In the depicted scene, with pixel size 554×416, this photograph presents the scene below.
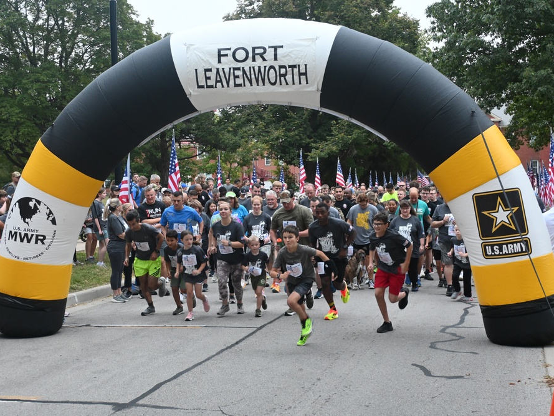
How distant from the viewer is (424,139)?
8343mm

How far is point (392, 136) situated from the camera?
859 centimetres

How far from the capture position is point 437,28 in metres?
28.1

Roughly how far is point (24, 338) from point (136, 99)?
366 centimetres

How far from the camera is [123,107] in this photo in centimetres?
885

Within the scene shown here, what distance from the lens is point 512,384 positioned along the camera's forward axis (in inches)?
250

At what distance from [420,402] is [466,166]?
11.1 ft

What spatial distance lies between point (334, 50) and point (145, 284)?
4.99m

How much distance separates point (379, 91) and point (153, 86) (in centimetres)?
297

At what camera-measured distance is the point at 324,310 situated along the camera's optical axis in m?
10.9

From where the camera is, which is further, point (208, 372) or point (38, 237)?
point (38, 237)

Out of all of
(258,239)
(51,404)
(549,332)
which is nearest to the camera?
(51,404)

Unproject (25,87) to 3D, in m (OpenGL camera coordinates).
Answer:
(-11.67, 5.61, -30.71)

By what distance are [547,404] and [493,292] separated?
2551 millimetres

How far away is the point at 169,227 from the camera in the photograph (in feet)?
39.9

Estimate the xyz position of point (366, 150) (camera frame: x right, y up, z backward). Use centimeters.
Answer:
(558, 359, -4176)

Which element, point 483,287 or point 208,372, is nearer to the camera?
point 208,372

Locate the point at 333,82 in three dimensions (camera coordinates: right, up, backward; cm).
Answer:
(73, 163, -865)

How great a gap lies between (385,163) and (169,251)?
3834cm

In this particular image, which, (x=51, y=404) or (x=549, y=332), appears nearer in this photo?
(x=51, y=404)

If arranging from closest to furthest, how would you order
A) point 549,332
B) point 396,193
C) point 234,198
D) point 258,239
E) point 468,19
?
1. point 549,332
2. point 258,239
3. point 234,198
4. point 396,193
5. point 468,19

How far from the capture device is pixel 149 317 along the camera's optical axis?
34.4 ft

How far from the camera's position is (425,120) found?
8.26m
